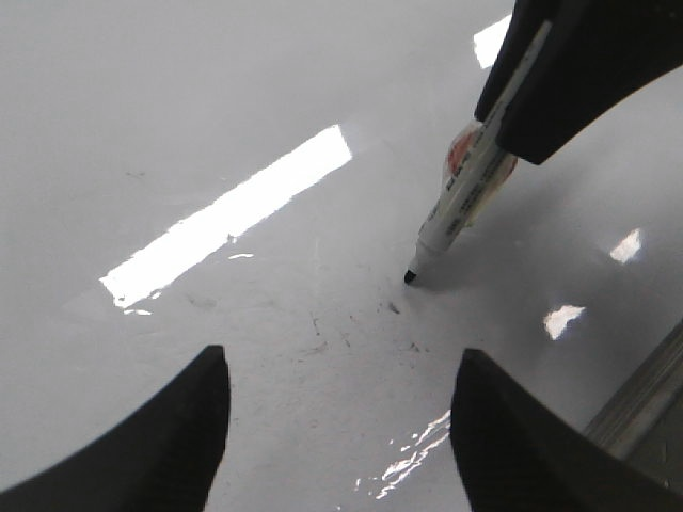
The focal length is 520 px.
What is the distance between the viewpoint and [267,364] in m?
0.22

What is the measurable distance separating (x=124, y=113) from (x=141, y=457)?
0.746 ft

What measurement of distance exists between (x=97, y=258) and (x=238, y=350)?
0.07 meters

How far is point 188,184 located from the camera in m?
0.25

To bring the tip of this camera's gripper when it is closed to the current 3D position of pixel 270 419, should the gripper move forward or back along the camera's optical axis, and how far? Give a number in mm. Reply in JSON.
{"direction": "forward", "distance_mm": 95}

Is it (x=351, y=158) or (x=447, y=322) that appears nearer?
(x=447, y=322)

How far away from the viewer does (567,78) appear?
176mm

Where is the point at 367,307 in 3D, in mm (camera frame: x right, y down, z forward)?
(12, 33, 239)

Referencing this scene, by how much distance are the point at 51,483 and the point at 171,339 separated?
0.16m

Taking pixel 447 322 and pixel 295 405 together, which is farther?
pixel 447 322

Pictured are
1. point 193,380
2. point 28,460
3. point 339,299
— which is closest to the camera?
point 193,380

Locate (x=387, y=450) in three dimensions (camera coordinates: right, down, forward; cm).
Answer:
(1.9, 8.7, 21.3)

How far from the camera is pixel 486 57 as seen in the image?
32.2 centimetres

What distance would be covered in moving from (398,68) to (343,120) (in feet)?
0.17

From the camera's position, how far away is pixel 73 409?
0.20 m

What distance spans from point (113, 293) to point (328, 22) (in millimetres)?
196

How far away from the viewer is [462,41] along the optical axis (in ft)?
1.07

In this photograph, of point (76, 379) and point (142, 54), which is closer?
point (76, 379)

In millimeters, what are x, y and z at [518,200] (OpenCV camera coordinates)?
(93, -18, 279)

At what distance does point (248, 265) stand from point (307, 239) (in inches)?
1.21

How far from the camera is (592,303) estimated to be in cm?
25.9

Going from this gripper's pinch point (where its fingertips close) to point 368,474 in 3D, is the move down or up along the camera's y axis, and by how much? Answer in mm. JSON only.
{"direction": "down", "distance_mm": 61}

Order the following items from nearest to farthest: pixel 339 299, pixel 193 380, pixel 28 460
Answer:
pixel 193 380 < pixel 28 460 < pixel 339 299

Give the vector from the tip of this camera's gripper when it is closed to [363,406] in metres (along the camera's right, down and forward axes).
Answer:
(0.009, 0.039, 0.103)

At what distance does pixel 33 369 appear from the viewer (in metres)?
0.21

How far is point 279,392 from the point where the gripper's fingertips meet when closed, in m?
0.11

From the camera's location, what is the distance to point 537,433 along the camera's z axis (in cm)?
8.1
